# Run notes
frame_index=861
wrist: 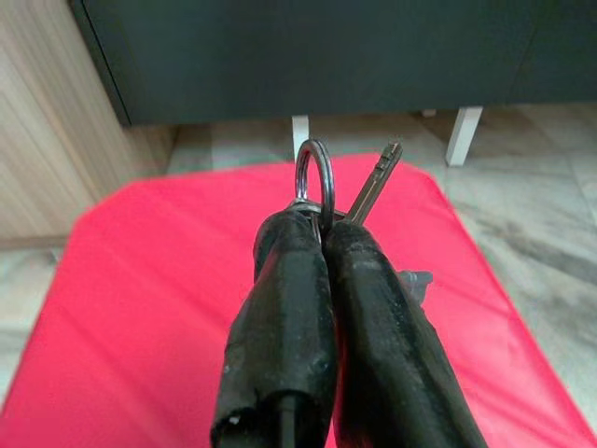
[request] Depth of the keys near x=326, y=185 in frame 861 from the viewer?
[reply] 10 cm.
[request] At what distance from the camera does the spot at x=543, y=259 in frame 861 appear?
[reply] Approximately 80 cm.
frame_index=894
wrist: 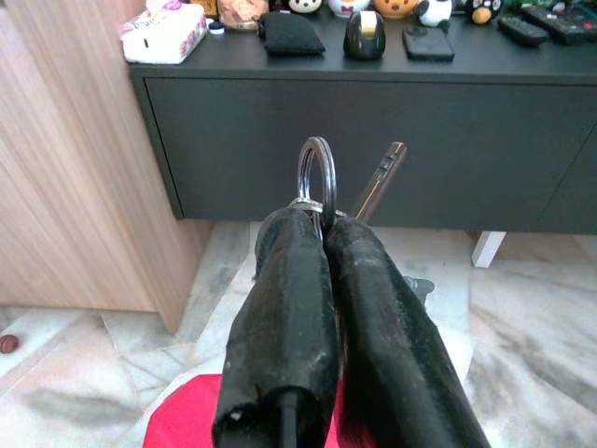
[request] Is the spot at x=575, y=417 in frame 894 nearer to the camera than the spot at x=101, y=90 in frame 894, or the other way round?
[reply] I'd say the spot at x=101, y=90 in frame 894.
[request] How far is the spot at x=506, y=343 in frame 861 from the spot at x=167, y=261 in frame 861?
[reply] Best guess: 20 cm.
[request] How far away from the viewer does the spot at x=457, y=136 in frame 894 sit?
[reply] 70 cm, roughly.
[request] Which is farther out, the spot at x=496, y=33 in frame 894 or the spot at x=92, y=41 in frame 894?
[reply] The spot at x=496, y=33 in frame 894, it's more distant.
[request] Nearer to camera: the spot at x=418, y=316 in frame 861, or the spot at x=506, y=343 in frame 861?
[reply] The spot at x=418, y=316 in frame 861, by the look of it.
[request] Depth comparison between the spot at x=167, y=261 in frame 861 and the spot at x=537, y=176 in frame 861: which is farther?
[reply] The spot at x=537, y=176 in frame 861 is farther.
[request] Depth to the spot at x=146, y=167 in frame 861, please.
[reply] It's 89 cm away.
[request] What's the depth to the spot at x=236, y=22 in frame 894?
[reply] Roughly 78 cm.
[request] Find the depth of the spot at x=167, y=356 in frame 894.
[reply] 88 cm, roughly.
